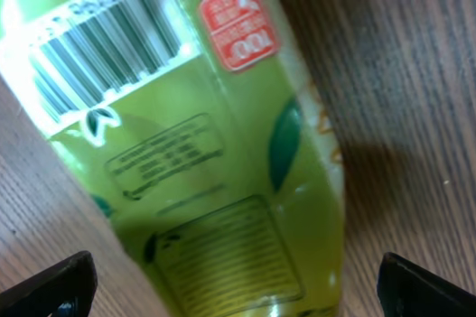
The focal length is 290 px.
the packet at [162, 85] separation from fingertips: 6.3 cm
the barcode at [116, 48] left-right relation to gripper: Left
